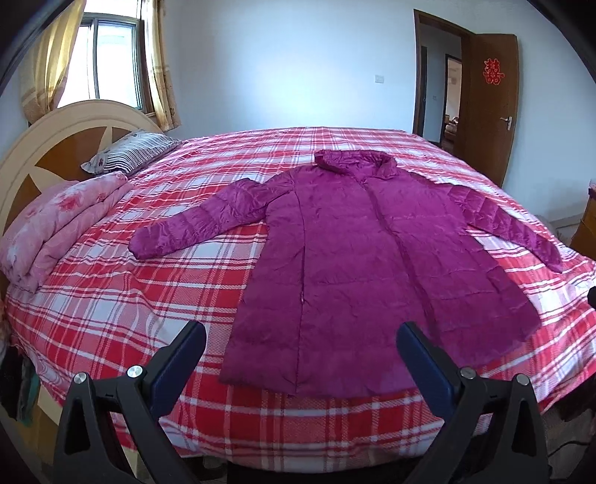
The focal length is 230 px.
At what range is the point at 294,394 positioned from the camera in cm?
19.6

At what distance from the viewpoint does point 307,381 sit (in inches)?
8.00

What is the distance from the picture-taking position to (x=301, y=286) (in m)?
0.297

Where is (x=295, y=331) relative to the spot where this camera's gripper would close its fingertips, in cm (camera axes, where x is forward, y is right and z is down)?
(11.8, -0.5, 4.9)

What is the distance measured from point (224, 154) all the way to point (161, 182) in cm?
32.0

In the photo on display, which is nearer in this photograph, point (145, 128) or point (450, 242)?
point (450, 242)

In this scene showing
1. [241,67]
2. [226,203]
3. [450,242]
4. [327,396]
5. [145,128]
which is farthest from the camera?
[241,67]

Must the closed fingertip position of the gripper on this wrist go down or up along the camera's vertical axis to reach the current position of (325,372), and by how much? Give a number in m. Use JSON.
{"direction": "down", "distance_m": 0.081}

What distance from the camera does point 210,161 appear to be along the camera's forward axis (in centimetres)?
81.3

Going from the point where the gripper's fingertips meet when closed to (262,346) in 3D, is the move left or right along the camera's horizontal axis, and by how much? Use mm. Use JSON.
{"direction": "left", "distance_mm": 41}

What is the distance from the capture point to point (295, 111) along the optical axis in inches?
79.31

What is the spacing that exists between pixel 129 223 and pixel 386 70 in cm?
256.9

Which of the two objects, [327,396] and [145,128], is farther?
[145,128]

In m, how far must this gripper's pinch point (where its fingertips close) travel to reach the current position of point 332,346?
0.122

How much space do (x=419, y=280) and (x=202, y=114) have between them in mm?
2568

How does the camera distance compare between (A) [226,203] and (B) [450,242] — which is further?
(A) [226,203]

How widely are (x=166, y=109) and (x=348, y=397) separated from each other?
6.817 feet

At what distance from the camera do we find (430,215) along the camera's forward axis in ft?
1.301

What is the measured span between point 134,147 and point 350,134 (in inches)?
47.16

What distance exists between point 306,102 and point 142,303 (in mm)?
2361

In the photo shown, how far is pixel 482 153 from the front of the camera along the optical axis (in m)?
1.814

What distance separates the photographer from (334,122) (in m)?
2.094

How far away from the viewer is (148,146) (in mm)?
976

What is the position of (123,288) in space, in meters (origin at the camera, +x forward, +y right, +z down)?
(0.296, -0.293, 0.053)

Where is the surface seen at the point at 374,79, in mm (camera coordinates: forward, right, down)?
(1758, 769, -1821)

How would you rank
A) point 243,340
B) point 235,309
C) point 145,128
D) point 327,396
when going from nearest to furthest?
point 327,396, point 243,340, point 235,309, point 145,128

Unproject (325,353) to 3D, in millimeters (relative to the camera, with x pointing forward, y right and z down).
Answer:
(225, 26, 102)
